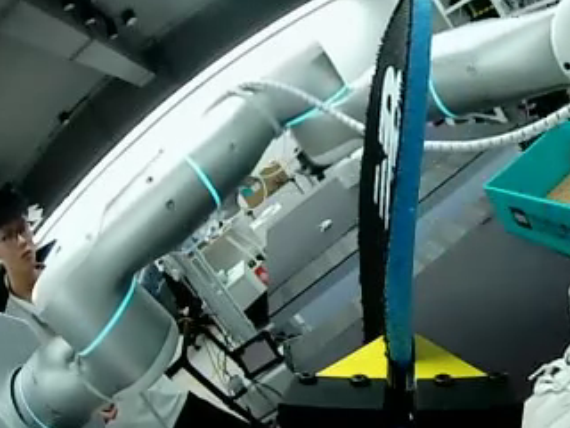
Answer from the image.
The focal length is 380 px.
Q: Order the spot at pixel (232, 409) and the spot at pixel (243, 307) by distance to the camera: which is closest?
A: the spot at pixel (232, 409)
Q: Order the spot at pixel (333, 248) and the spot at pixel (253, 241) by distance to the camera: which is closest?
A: the spot at pixel (333, 248)
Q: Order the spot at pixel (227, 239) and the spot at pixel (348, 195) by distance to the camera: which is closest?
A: the spot at pixel (348, 195)
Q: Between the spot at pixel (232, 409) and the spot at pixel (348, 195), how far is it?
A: 4.4 ft
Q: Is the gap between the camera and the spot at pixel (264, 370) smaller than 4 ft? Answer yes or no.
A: no
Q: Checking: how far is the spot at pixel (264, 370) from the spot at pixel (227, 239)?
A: 8.7 ft
